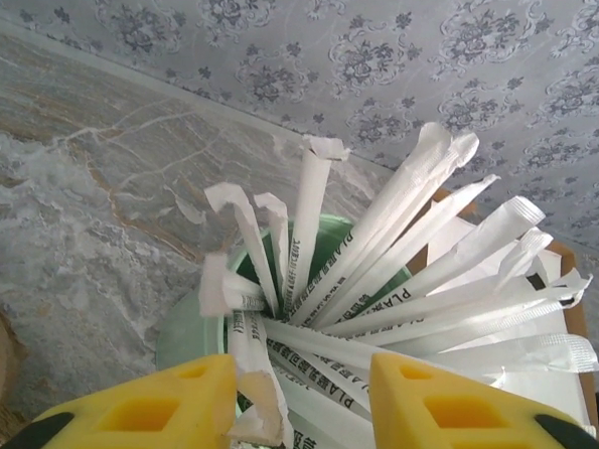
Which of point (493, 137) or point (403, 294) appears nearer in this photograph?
point (403, 294)

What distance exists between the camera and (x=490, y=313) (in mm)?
155

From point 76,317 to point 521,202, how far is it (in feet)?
0.88

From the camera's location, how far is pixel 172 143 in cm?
33.4

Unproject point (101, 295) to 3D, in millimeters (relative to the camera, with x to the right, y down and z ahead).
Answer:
(-138, 49, 271)

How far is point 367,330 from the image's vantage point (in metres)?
0.19

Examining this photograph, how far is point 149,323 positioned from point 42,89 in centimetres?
19.9

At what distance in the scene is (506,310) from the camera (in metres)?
0.15

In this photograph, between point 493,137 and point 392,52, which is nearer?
point 392,52

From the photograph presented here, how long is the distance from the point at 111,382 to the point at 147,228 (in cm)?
11.1

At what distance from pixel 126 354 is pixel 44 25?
0.906ft

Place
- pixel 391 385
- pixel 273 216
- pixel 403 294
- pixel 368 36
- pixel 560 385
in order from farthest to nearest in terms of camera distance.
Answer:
pixel 560 385, pixel 368 36, pixel 403 294, pixel 273 216, pixel 391 385

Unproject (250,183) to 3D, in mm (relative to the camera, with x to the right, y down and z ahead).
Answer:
(-44, -36, 353)

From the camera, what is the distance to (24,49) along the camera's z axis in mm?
305

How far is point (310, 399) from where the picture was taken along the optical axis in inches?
6.05

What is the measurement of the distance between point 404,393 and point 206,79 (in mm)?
349

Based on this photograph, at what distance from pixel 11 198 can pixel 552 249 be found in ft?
1.69

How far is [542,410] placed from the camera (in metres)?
0.06

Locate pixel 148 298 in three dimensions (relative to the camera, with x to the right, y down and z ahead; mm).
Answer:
(-109, 54, 284)

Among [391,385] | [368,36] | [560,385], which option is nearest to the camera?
[391,385]

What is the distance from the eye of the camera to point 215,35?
1.033ft

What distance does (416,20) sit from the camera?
286mm
